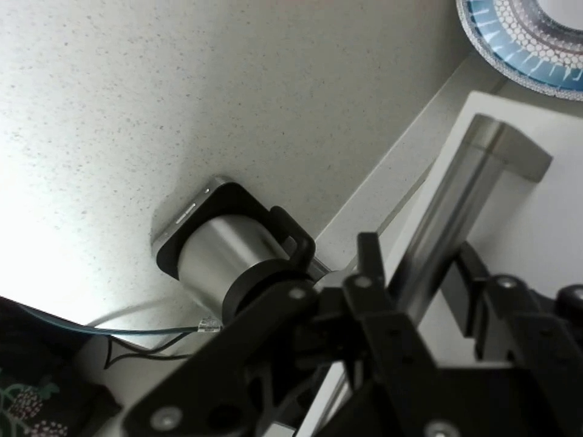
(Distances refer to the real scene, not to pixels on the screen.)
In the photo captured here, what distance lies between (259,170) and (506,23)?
19.16 inches

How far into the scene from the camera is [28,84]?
53.2cm

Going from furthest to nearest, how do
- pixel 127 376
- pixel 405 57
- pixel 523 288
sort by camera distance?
pixel 127 376 > pixel 405 57 > pixel 523 288

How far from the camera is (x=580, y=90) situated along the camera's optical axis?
67.2cm

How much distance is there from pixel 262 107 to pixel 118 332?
1.359 ft

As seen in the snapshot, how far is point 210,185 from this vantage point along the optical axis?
687mm

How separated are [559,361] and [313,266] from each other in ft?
1.79

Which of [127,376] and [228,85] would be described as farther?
[127,376]

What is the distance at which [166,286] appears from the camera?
0.73 metres

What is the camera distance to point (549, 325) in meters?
0.10

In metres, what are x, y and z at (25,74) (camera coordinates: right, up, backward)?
(-0.297, 0.161, -0.527)

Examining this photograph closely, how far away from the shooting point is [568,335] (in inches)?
3.62

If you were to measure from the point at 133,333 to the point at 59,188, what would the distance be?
26.0 cm

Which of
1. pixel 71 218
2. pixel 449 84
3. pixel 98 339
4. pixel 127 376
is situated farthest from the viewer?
pixel 98 339

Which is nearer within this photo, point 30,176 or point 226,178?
point 30,176

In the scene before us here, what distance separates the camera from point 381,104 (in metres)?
0.82

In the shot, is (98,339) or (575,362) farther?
(98,339)

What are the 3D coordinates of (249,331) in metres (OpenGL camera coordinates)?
(-0.010, -0.026, -0.106)

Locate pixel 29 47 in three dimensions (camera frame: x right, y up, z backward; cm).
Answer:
(-28.8, 19.0, -51.8)

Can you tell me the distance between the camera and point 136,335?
72.9 cm

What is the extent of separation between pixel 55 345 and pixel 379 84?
2.897ft

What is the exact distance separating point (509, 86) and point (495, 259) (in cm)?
75.4

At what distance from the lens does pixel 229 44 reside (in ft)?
2.06
